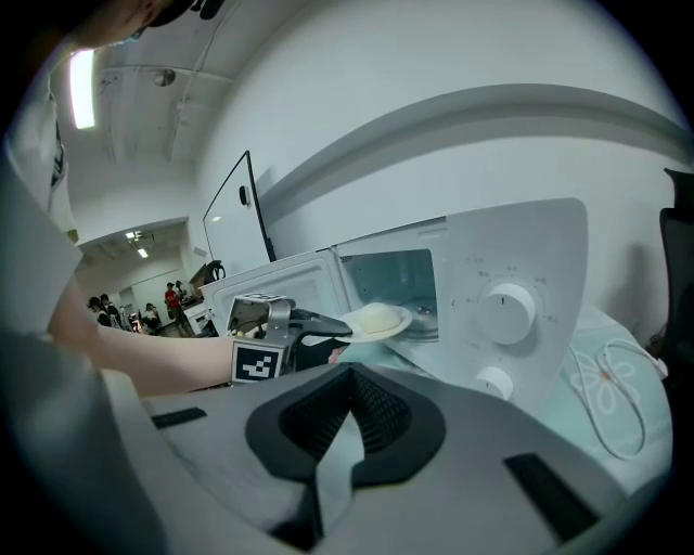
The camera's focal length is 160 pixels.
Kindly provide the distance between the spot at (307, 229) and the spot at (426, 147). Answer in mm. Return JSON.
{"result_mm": 824}

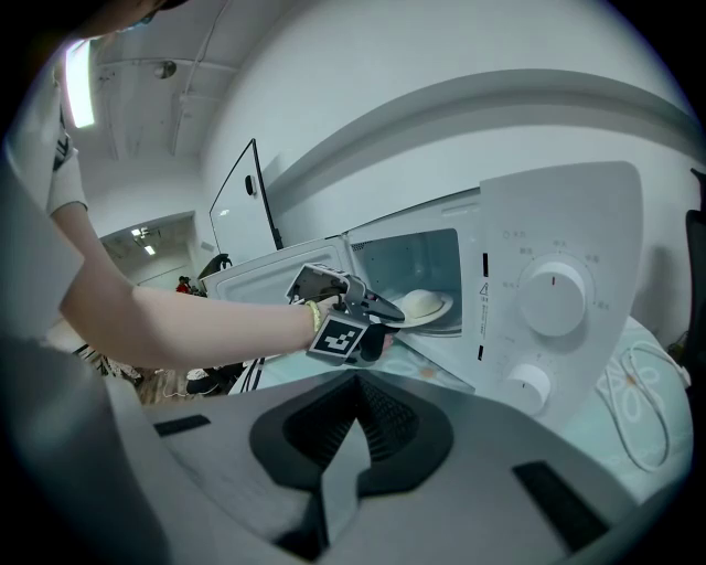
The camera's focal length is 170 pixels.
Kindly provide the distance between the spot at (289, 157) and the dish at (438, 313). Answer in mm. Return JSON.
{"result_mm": 1059}

